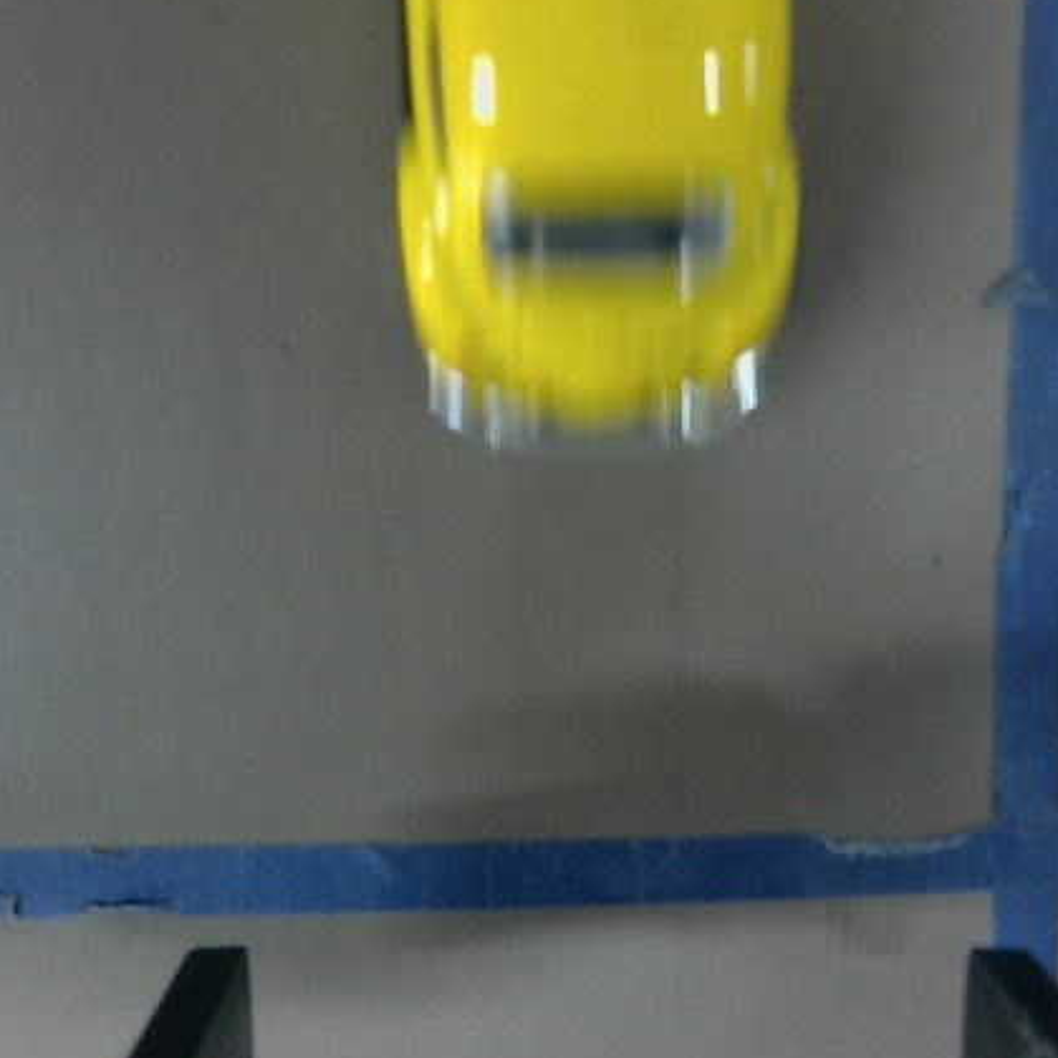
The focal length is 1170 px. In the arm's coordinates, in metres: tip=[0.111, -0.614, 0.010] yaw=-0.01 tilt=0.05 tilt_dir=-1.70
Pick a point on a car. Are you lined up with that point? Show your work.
Car: pixel (599, 170)
Where the gripper would land: (594, 932)
Gap right in the image ~ -0.001 m
Gap up in the image ~ 0.103 m
Image right, in the arm's axes = (cos(yaw), sin(yaw)) = (cos(-0.01), sin(-0.01)) = (1.000, -0.010)
Image up, in the arm's axes = (-sin(yaw), cos(yaw)) = (0.010, 1.000)
Move = gap right * image right + gap up * image up = -0.001 * (1.000, -0.010) + 0.103 * (0.010, 1.000) = (0.000, 0.103) m
Target = tip + move = (0.111, -0.614) + (0.000, 0.103) = (0.111, -0.511) m
Length of the move = sqrt(0.000**2 + 0.103**2) = 0.103 m
Lined up (within 0.02 m)? 0.103 >= 0.02, so no
